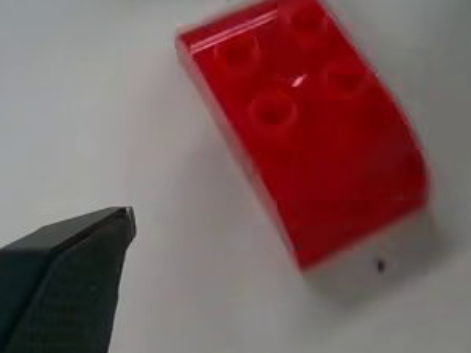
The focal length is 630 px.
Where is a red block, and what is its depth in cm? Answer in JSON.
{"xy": [322, 139], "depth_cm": 12.7}
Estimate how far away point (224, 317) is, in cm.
13.5
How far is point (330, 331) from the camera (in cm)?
13.4
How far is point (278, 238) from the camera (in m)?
0.14
